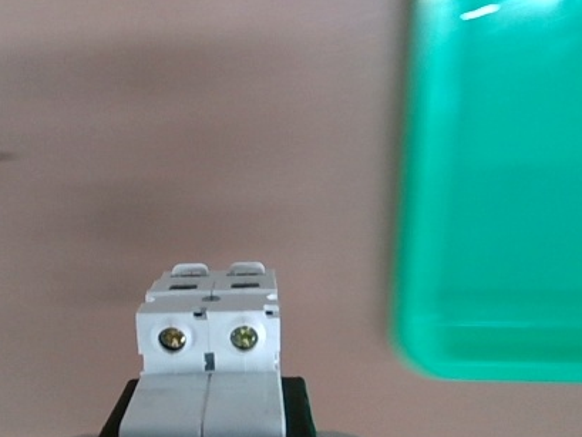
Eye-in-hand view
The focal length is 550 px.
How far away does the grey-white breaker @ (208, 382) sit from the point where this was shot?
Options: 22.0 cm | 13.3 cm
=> 13.3 cm
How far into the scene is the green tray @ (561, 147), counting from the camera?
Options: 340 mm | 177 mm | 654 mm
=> 340 mm
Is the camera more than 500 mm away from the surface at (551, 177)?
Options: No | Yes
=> No
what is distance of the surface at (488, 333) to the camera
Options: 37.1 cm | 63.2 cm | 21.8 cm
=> 37.1 cm
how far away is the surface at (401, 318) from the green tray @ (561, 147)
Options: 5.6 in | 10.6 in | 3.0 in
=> 5.6 in
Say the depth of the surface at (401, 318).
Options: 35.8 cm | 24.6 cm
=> 35.8 cm
